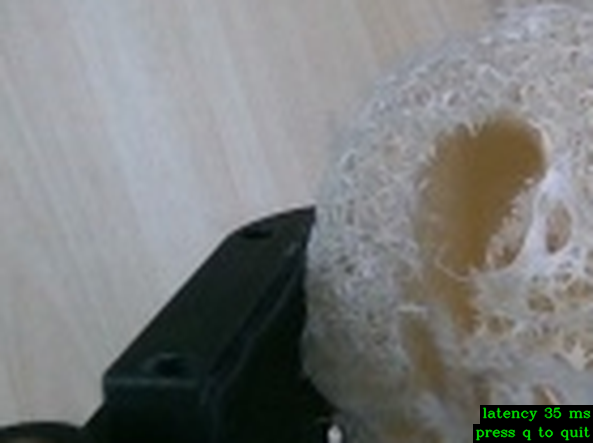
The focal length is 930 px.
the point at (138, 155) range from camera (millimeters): 288
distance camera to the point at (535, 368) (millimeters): 76
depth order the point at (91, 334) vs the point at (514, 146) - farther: point at (91, 334)
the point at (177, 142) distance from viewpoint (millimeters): 285
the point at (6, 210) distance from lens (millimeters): 298
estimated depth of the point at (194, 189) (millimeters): 283
